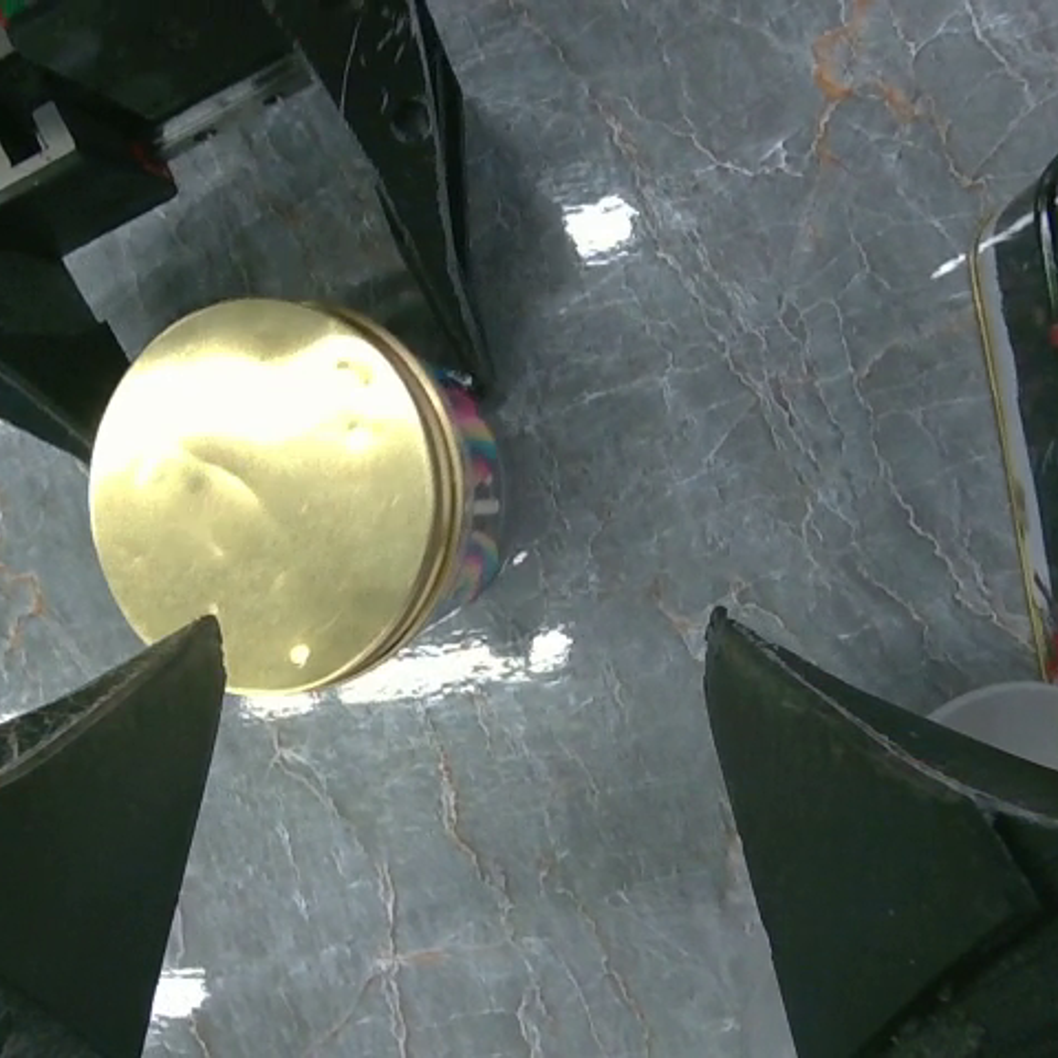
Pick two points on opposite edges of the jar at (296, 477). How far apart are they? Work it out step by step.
Actual span ≈ 7.9 cm
Endpoints: (296, 303), (296, 693)
Apparent span = 693 − 303 = 390 px
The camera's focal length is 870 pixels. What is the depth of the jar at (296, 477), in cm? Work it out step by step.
Distance = focal length × actual span / apparent span = 870 × 7.9 / 390 = 17.6 cm
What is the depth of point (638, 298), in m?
0.223
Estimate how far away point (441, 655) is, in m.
0.243
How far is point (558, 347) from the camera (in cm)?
22.9
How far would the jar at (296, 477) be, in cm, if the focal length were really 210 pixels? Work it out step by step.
Distance = focal length × actual span / apparent span = 210 × 7.9 / 390 = 4.3 cm
